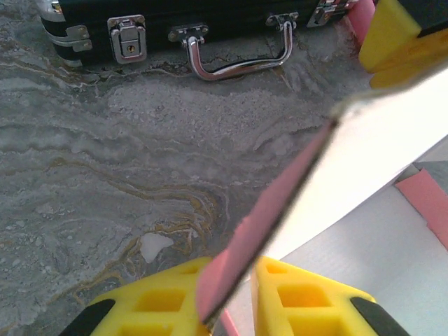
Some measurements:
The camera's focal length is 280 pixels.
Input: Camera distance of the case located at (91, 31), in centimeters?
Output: 19.2 cm
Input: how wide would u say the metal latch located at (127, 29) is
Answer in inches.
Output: 1.0 in
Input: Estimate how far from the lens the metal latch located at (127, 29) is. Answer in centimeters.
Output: 19.5 cm
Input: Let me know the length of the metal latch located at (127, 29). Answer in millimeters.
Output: 37 mm
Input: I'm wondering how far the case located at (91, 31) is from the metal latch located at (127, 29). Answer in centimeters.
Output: 2.5 cm
